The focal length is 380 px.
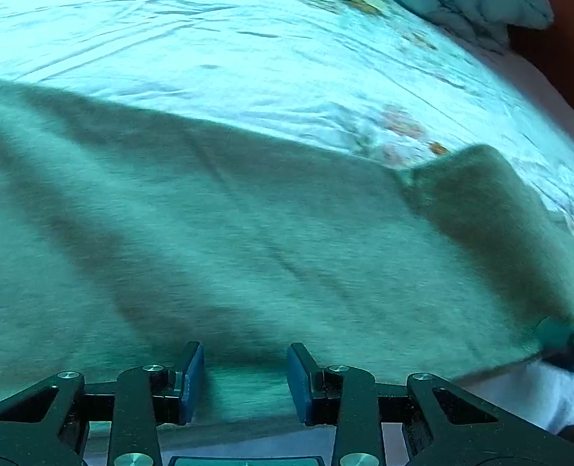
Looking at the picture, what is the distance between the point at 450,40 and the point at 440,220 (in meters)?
0.785

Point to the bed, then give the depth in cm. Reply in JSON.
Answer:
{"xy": [144, 7], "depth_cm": 40.6}

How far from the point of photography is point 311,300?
7.75 inches

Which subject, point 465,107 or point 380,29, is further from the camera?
point 380,29

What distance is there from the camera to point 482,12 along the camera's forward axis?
848 mm

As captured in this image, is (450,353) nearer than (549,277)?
Yes

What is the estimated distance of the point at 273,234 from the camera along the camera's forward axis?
0.713 ft

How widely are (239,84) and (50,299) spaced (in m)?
0.257

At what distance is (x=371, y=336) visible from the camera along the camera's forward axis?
186 mm

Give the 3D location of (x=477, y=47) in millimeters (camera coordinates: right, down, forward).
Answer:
(549, -527, 896)

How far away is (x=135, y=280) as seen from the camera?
171mm

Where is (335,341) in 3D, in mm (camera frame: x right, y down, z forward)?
(24, 51, 177)

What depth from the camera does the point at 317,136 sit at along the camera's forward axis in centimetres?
31.6

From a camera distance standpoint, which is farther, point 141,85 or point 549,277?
point 141,85

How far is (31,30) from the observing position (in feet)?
1.036

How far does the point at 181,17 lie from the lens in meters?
0.410

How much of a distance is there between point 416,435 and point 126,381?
7.3 centimetres

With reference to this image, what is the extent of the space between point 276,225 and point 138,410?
0.158 m
